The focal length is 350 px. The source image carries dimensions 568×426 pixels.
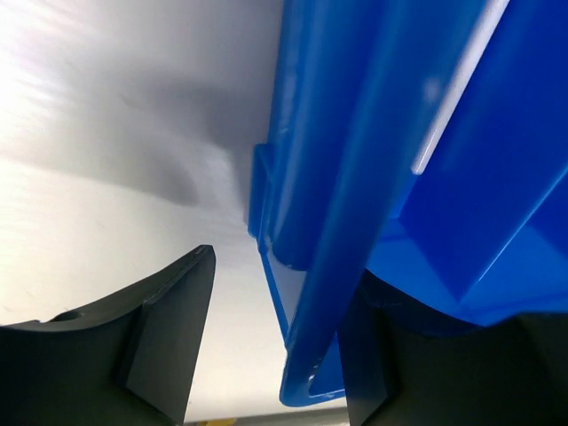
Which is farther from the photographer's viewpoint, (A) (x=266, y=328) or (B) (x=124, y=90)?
(A) (x=266, y=328)

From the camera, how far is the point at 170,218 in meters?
0.157

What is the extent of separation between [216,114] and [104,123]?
39mm

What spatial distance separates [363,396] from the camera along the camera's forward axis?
0.283 feet

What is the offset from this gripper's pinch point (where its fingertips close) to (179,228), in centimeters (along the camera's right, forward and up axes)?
(-4.3, 1.3, 1.1)

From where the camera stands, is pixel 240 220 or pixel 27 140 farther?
pixel 240 220

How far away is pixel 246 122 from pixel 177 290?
0.223ft

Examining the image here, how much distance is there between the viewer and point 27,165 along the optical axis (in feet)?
0.403

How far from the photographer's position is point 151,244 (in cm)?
16.5

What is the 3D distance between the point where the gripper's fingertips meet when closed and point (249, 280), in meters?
0.061

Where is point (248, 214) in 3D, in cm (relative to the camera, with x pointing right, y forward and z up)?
(-1.7, 16.6, 0.1)

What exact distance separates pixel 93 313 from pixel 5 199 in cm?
8.6

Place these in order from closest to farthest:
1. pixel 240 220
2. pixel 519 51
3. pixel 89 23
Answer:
pixel 89 23 < pixel 519 51 < pixel 240 220

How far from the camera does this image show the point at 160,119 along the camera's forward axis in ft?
0.408

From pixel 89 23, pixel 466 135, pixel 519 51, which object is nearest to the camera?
pixel 89 23

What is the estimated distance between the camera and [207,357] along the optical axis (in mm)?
256

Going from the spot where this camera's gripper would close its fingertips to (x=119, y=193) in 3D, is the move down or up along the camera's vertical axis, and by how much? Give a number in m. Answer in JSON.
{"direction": "up", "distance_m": 0.026}

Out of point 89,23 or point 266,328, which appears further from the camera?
point 266,328

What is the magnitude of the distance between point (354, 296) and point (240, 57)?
8.6 centimetres

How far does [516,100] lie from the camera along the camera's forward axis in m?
0.127

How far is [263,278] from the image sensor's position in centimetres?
20.6

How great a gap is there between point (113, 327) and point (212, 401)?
0.964 ft

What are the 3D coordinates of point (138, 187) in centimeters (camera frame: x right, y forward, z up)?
(-5.9, 14.2, 1.2)

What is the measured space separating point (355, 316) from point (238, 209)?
0.085 m

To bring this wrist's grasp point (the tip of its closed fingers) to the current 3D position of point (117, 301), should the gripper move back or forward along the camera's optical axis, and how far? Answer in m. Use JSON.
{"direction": "back", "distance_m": 0.063}

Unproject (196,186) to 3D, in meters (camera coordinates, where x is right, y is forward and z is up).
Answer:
(-0.037, 0.149, 0.013)

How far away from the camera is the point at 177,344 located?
4.05 inches
